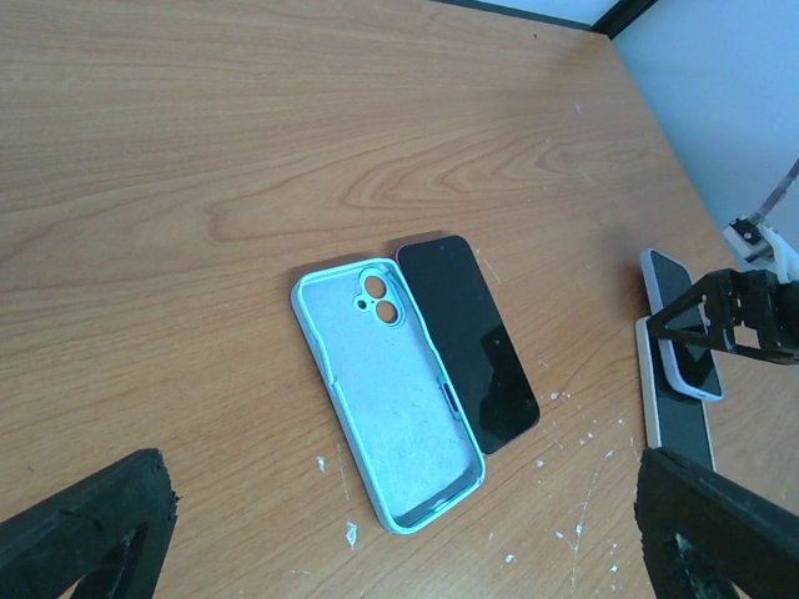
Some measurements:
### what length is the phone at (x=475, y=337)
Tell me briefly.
14.4cm.

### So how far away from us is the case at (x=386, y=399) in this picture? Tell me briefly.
The camera is 28.4cm from the case at (x=386, y=399).

